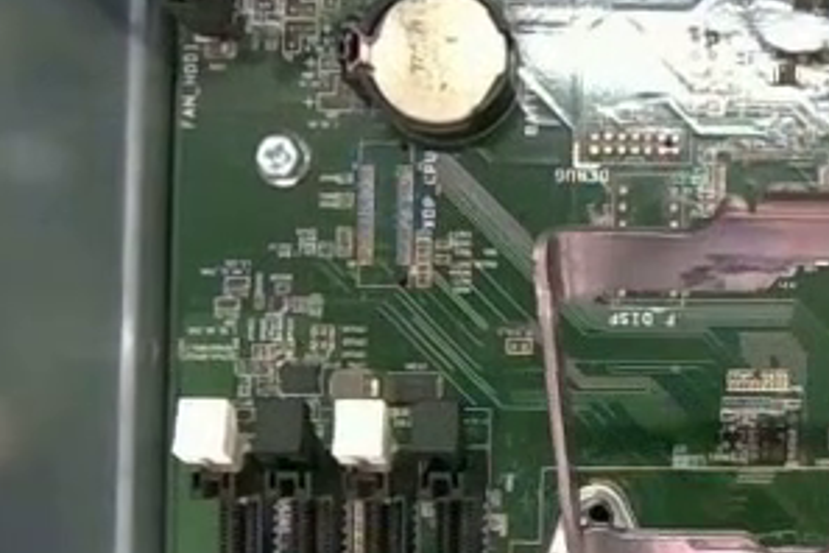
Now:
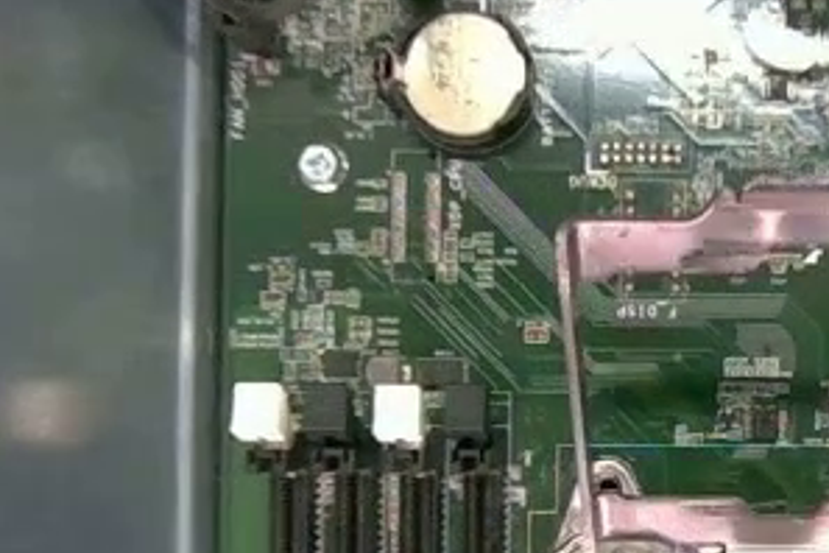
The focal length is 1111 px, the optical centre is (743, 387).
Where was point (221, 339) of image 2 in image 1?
[169, 350]
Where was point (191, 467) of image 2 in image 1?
[131, 492]
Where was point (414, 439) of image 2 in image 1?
[379, 461]
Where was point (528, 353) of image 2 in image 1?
[510, 365]
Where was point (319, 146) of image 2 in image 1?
[279, 137]
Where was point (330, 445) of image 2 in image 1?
[284, 467]
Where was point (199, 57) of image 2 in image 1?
[145, 37]
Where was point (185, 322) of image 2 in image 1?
[127, 331]
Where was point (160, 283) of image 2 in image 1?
[96, 286]
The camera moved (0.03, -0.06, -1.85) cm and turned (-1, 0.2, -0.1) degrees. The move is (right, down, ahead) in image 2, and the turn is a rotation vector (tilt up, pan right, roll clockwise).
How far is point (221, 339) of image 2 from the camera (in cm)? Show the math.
In image 1: (169, 350)
Lens distortion: small
Without the rotation = (169, 350) rotated by (1, -0.2, 0.1) degrees = (164, 329)
Disparity in x = 164 − 221 = -57 px
Pixels from centre = 164 − 743 = -579 px
Depth = (focal length × move right − pixels from centre × move ahead) ÷ disparity = (1111 × 0.03 − (-579) × (-1.85)) ÷ (-57) = (33.33 − 1071.15) ÷ (-57) = -1037.82 ÷ (-57) = 18.2 cm
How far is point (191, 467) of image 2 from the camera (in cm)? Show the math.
In image 1: (131, 492)
Lens distortion: small
Without the rotation = (131, 492) rotated by (1, -0.2, 0.1) degrees = (127, 472)
Disparity in x = 127 − 191 = -64 px
Pixels from centre = 127 − 743 = -616 px
Depth = (focal length × move right − pixels from centre × move ahead) ÷ disparity = (1111 × 0.03 − (-616) × (-1.85)) ÷ (-64) = (33.33 − 1139.6) ÷ (-64) = -1106.27 ÷ (-64) = 17.3 cm
